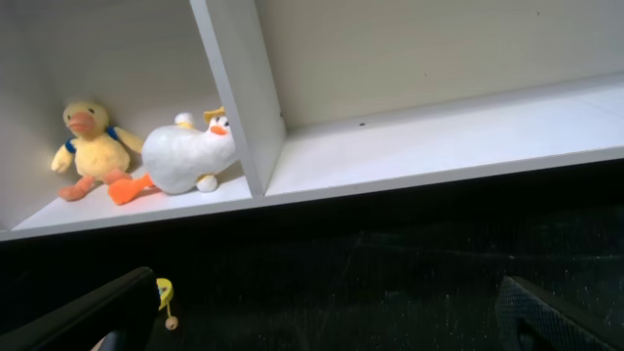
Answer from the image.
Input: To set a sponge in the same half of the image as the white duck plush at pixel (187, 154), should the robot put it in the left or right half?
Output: left
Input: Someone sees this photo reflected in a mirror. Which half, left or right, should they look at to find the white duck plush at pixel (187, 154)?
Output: right
